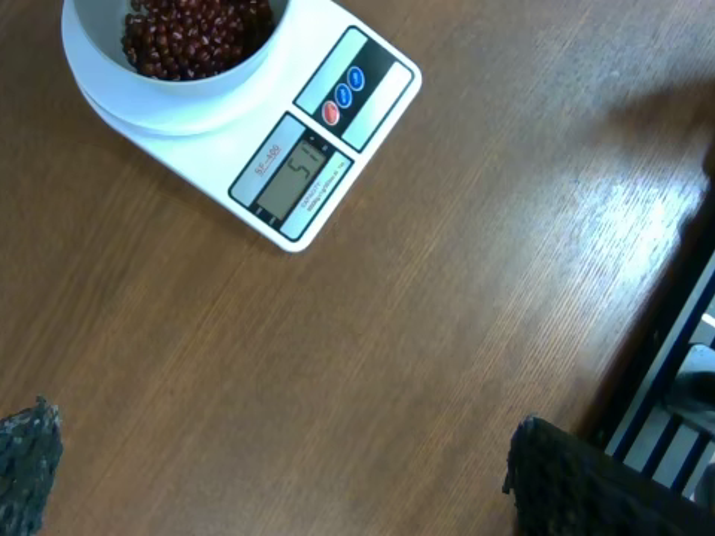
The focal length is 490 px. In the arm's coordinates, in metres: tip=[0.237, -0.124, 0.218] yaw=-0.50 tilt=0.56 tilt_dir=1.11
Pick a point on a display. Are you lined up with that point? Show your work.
Display: at (303, 164)
Going straight down, the gripper lands at: (298, 354)
Gap right in the image ~ 0.003 m
Gap up in the image ~ 0.124 m
Image right, in the arm's axes = (cos(yaw), sin(yaw)) = (cos(-0.50), sin(-0.50)) = (0.878, -0.479)
Image up, in the arm's axes = (-sin(yaw), cos(yaw)) = (0.479, 0.878)
Move = gap right * image right + gap up * image up = 0.003 * (0.878, -0.479) + 0.124 * (0.479, 0.878) = (0.062, 0.107) m
Goal = tip + move = (0.237, -0.124) + (0.062, 0.107) = (0.299, -0.017) m
Distance to move = sqrt(0.062**2 + 0.107**2) = 0.124 m
Lined up (within 0.02 m)? 0.124 >= 0.02, so no
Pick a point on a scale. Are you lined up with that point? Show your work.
Scale: at (270, 140)
Going straight down, the gripper lands at: (298, 354)
Gap right in the image ~ -0.018 m
Gap up in the image ~ 0.138 m
Image right, in the arm's axes = (cos(yaw), sin(yaw)) = (cos(-0.50), sin(-0.50)) = (0.878, -0.479)
Image up, in the arm's axes = (-sin(yaw), cos(yaw)) = (0.479, 0.878)
Move = gap right * image right + gap up * image up = -0.018 * (0.878, -0.479) + 0.138 * (0.479, 0.878) = (0.050, 0.130) m
Goal = tip + move = (0.237, -0.124) + (0.050, 0.130) = (0.287, 0.006) m
Distance to move = sqrt(0.050**2 + 0.130**2) = 0.139 m
Lined up (within 0.02 m)? 0.139 >= 0.02, so no
